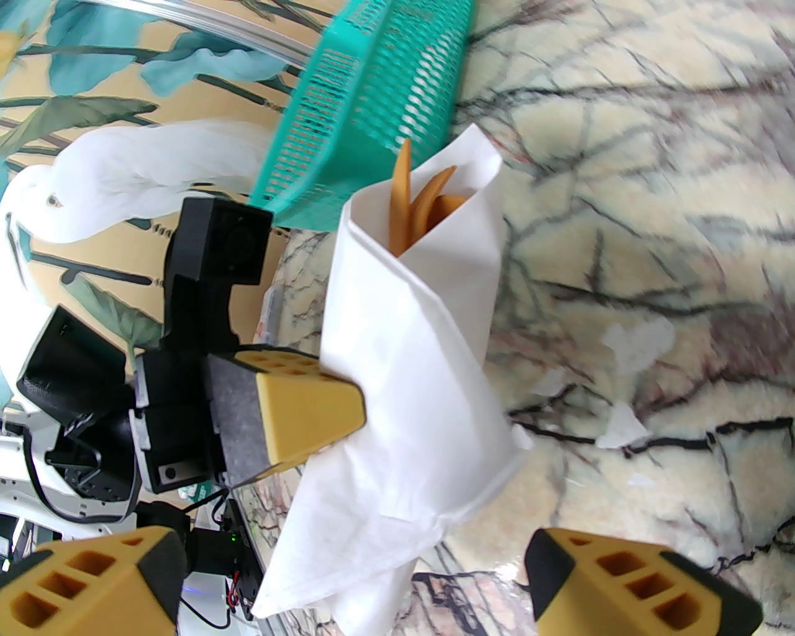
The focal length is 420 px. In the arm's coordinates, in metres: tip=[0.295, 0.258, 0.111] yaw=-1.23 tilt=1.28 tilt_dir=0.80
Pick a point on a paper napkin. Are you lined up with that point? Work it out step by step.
Paper napkin: at (410, 348)
Spot straight below the gripper: (583, 512)
Offset right in the picture ≈ -0.005 m
Offset up in the picture ≈ 0.057 m
Picture right, in the arm's axes = (cos(yaw), sin(yaw)) = (cos(-1.23), sin(-1.23)) = (0.334, -0.942)
Picture up, in the arm's axes = (-sin(yaw), cos(yaw)) = (0.942, 0.334)
Move = offset right · picture right + offset up · picture up = -0.005 · (0.334, -0.942) + 0.057 · (0.942, 0.334) = (0.052, 0.024) m
Goal = tip + move = (0.295, 0.258) + (0.052, 0.024) = (0.347, 0.282) m
Length of the move = √(0.052² + 0.024²) = 0.057 m
Lined up (within 0.02 m)? 0.057 ≥ 0.02, so no
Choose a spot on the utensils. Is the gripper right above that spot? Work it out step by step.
Utensils: at (420, 201)
Spot straight below the gripper: (583, 512)
Offset right in the picture ≈ 0.003 m
Offset up in the picture ≈ 0.123 m
Picture right, in the arm's axes = (cos(yaw), sin(yaw)) = (cos(-1.23), sin(-1.23)) = (0.334, -0.942)
Picture up, in the arm's axes = (-sin(yaw), cos(yaw)) = (0.942, 0.334)
Move = offset right · picture right + offset up · picture up = 0.003 · (0.334, -0.942) + 0.123 · (0.942, 0.334) = (0.117, 0.038) m
Goal = tip + move = (0.295, 0.258) + (0.117, 0.038) = (0.412, 0.296) m
Length of the move = √(0.117² + 0.038²) = 0.123 m
Lined up (within 0.02 m)? 0.123 ≥ 0.02, so no
